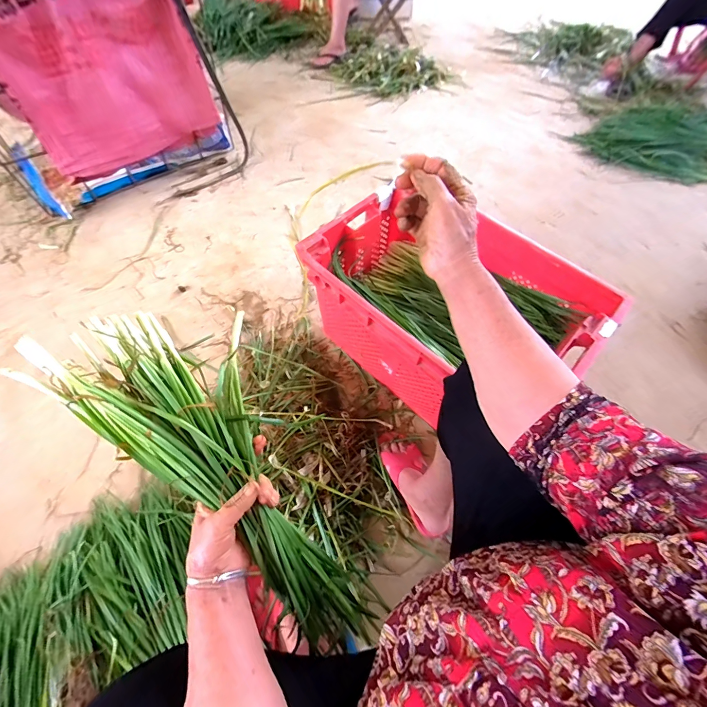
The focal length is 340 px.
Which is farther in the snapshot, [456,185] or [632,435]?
[456,185]

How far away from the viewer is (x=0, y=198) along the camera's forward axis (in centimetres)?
133.2

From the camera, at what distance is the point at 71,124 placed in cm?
111.0

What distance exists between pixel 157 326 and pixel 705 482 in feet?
1.632

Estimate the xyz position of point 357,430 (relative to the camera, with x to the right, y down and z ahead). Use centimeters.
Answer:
(1.0, 18.9, 84.0)

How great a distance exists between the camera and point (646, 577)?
21.5 centimetres

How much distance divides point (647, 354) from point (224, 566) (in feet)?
4.037

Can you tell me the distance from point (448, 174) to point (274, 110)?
70.39 inches

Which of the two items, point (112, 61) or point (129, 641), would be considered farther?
point (112, 61)

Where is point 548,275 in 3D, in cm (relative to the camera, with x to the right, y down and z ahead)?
(46.3, -18.5, 81.4)

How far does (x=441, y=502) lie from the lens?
2.189 feet

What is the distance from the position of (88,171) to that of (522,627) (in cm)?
163.8

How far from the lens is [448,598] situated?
33.7 cm

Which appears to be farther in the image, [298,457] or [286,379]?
[286,379]

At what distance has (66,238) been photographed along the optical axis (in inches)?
48.34

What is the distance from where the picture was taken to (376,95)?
1.860 metres

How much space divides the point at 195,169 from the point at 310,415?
4.099 feet

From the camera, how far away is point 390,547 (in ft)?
2.492

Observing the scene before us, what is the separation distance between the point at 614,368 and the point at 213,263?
1316 millimetres

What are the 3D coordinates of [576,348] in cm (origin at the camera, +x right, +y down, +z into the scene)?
(45.7, -1.0, 70.2)

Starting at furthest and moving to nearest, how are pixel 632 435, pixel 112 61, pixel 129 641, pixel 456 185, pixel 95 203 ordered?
1. pixel 95 203
2. pixel 112 61
3. pixel 129 641
4. pixel 456 185
5. pixel 632 435

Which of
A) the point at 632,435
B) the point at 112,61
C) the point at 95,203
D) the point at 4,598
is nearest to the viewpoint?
the point at 632,435

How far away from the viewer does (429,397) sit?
78.4 centimetres
